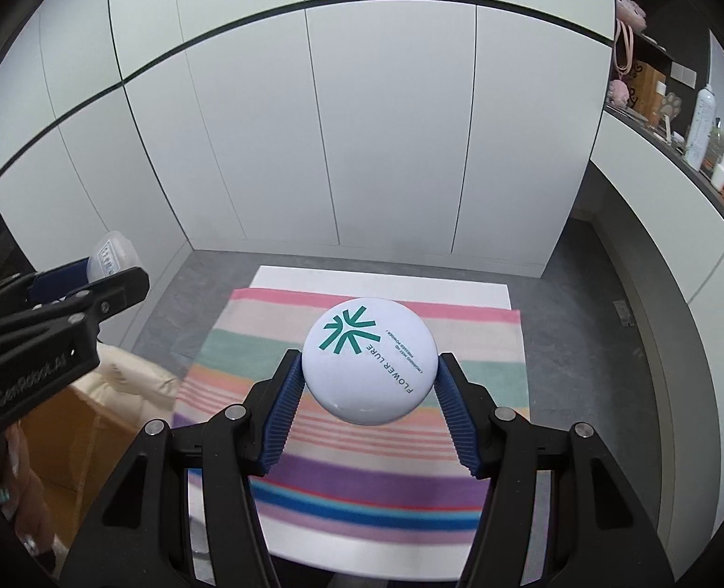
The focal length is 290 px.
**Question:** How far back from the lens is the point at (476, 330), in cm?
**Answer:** 48.7 cm

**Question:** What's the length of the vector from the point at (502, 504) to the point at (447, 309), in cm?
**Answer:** 49.8 cm

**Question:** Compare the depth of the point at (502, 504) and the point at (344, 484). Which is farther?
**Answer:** The point at (344, 484)

